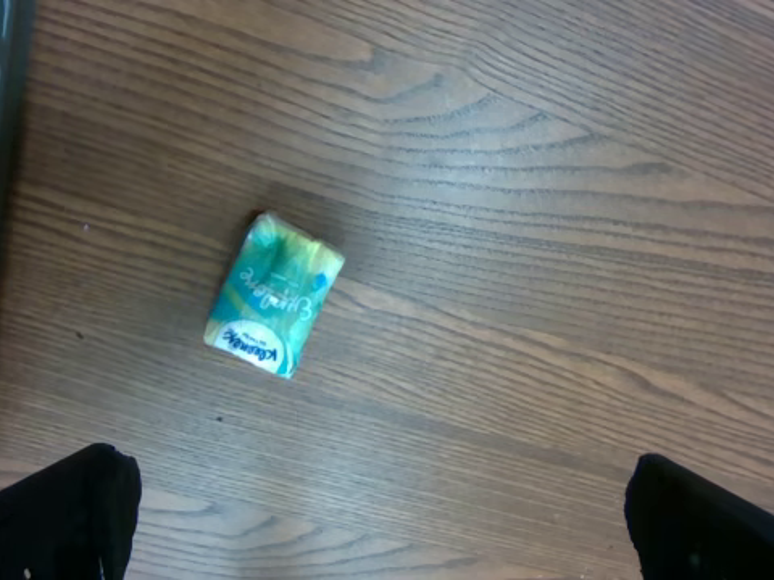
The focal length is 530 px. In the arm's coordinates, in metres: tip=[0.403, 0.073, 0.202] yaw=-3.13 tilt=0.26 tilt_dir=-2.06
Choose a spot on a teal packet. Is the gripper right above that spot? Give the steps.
Teal packet: at (286, 268)
Spot straight below the gripper: (330, 277)
Offset right in the picture: about -0.022 m
Offset up in the picture: about 0.005 m
Picture right, in the arm's axes = (cos(yaw), sin(yaw)) = (cos(-3.13), sin(-3.13)) = (-1.000, -0.012)
Picture up, in the arm's axes = (-sin(yaw), cos(yaw)) = (0.012, -1.000)
Move = offset right * picture right + offset up * picture up = -0.022 * (-1.000, -0.012) + 0.005 * (0.012, -1.000) = (0.022, -0.005) m
New position = tip + move = (0.403, 0.073) + (0.022, -0.005) = (0.425, 0.068) m
Distance to move = sqrt(0.022^2 + (-0.005)^2) = 0.023 m
Lined up (within 0.02 m)? 0.023 >= 0.02, so no
